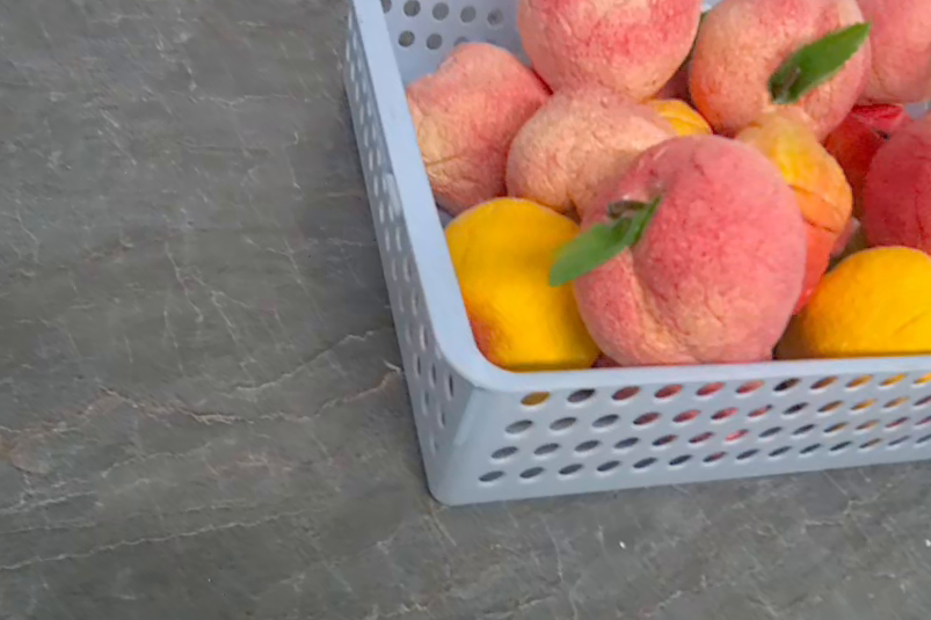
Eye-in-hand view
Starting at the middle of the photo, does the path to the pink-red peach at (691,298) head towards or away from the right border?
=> towards
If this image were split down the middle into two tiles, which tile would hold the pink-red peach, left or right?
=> right
